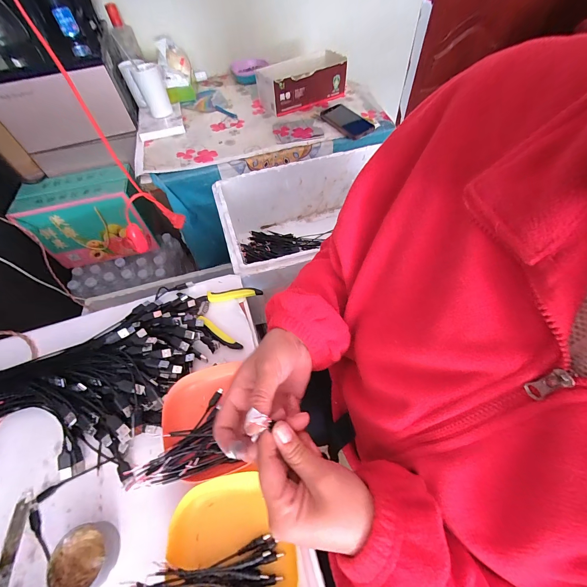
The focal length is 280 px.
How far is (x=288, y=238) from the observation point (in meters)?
0.738

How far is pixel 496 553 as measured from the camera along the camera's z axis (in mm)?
194

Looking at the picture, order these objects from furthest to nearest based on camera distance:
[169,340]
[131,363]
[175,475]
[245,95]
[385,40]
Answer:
[385,40]
[245,95]
[169,340]
[131,363]
[175,475]

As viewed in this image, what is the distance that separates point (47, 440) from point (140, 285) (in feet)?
1.900

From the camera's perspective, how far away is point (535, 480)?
167 millimetres

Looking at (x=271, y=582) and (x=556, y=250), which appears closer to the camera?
(x=556, y=250)

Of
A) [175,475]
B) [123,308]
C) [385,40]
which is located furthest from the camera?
[385,40]

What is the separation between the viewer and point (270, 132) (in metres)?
0.810

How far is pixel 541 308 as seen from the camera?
0.549 feet

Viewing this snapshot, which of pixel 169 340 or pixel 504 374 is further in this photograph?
pixel 169 340

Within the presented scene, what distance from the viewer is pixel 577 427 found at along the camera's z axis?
153mm

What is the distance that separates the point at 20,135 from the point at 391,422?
3.658 feet

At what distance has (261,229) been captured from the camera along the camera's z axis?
913 mm

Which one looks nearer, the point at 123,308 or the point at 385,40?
the point at 123,308

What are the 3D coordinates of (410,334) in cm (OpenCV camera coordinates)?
(9.9, 3.5, 23.8)

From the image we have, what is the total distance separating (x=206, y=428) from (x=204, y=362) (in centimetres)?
10.7

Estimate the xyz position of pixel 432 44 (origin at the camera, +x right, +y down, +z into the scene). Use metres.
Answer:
(0.682, -1.218, 1.379)

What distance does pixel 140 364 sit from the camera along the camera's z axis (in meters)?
0.419

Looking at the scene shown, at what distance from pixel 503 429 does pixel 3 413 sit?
62.2cm

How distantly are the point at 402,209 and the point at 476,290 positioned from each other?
86 mm

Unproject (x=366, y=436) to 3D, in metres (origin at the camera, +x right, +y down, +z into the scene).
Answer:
(0.083, 0.162, 0.320)

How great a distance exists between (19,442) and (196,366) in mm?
267

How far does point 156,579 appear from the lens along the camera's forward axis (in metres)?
0.294
